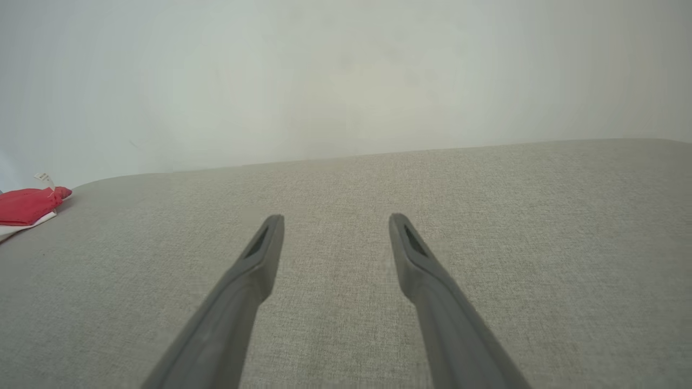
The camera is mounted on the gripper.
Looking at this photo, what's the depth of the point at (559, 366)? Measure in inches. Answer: Looks like 4.8 in.
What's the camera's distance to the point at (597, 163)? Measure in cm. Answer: That's 25.8 cm.
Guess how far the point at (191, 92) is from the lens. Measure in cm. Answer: 52.3 cm.
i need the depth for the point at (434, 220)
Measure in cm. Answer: Estimated at 21.6 cm.
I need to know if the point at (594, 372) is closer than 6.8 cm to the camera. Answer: no
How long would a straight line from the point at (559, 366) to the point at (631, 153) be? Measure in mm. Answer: Around 286 mm.
